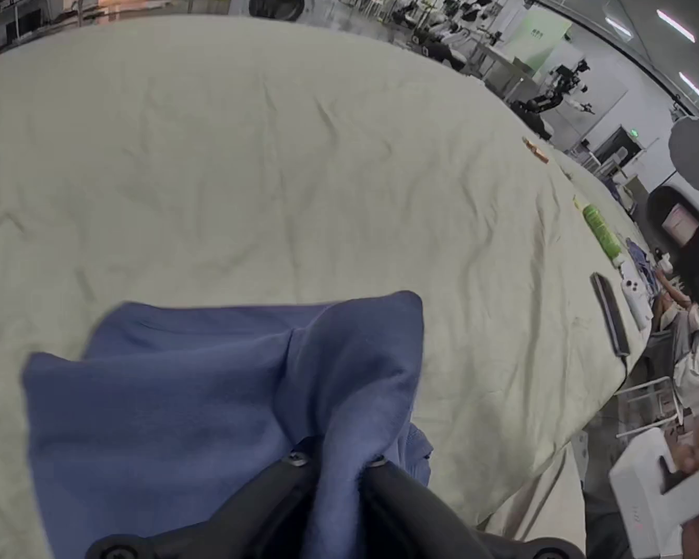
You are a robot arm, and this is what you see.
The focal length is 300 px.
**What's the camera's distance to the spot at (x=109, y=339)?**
0.140 m

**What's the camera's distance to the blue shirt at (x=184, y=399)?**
0.112 m

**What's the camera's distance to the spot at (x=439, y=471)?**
0.186 m

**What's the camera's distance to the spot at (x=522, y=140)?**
0.739 m

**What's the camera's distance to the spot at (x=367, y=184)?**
0.307 m

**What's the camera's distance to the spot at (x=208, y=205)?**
0.221 m

